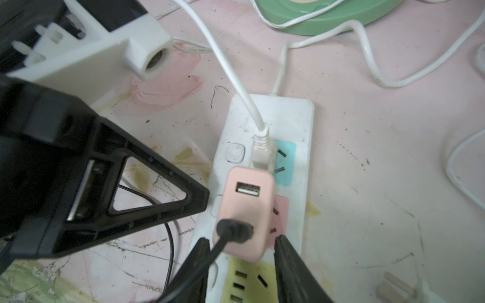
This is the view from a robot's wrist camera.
If the arm drove the camera straight at either of the white power strip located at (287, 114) or the pink charger at the same speed, which would leave more time to stop before impact? The white power strip.
If paint floods the photo upward from the bottom, does the white plug stay clear of it longer than the pink charger? Yes.
